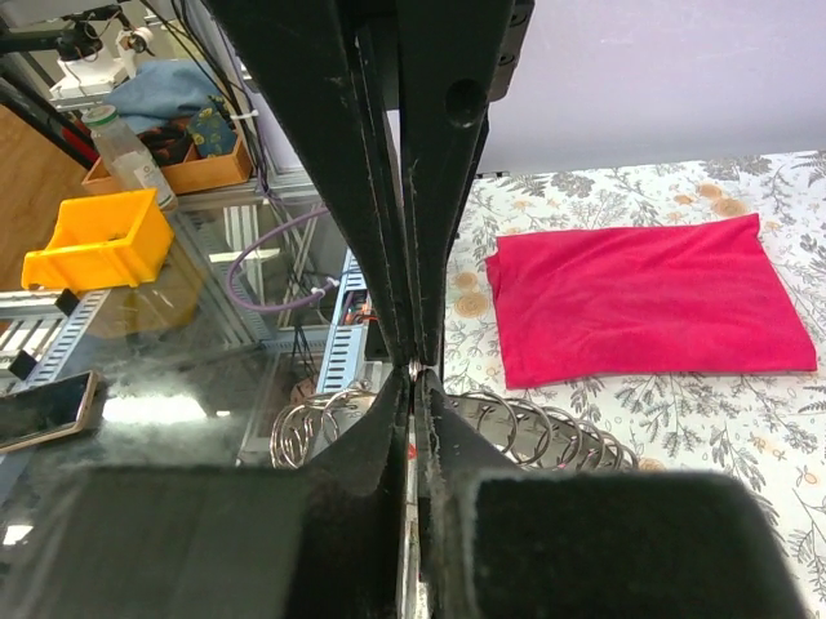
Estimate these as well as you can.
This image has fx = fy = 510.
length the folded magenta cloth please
I'd say 11.7 inches.
